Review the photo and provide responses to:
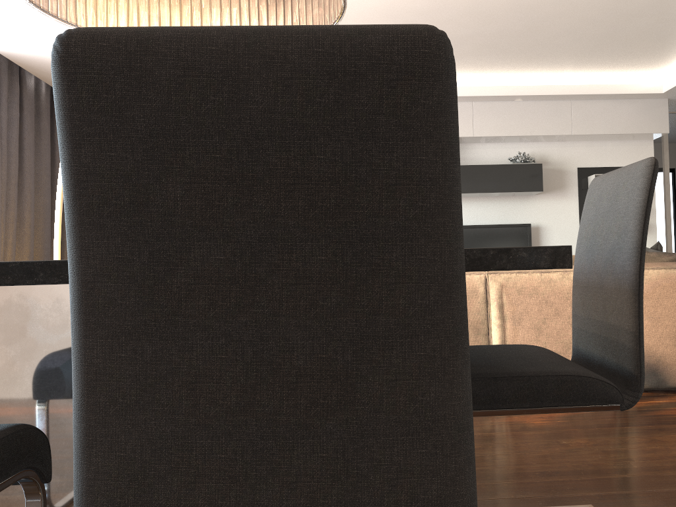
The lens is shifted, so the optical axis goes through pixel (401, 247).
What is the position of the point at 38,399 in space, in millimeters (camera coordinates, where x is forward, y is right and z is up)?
(1387, -868, -363)

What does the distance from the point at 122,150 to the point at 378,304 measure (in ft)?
0.91

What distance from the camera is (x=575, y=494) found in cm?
180

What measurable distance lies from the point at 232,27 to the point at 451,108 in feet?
0.70

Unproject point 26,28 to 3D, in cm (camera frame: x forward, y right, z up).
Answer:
(423, -273, 160)

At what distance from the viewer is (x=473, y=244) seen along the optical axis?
22.3 feet

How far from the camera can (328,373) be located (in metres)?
0.57

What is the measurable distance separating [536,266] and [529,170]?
5817 millimetres

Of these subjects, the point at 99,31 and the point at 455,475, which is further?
the point at 455,475

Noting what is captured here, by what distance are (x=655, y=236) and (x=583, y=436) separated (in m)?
5.31

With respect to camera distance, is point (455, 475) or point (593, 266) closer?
point (455, 475)

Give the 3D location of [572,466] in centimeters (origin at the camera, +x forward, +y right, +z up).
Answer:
(203, 60, -77)

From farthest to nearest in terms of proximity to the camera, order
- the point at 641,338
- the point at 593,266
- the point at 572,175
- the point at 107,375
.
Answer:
1. the point at 572,175
2. the point at 593,266
3. the point at 641,338
4. the point at 107,375

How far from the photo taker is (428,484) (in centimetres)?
58

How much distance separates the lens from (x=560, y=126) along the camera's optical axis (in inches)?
261

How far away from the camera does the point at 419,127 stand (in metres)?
0.55

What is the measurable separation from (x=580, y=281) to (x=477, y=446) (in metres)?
0.99

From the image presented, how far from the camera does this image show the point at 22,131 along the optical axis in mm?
5336

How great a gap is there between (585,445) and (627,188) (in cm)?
127

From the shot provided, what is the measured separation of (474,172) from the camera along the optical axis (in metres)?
6.57

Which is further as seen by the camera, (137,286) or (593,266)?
(593,266)

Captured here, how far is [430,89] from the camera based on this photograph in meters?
0.54

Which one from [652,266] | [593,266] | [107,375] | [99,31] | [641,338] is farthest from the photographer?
[652,266]
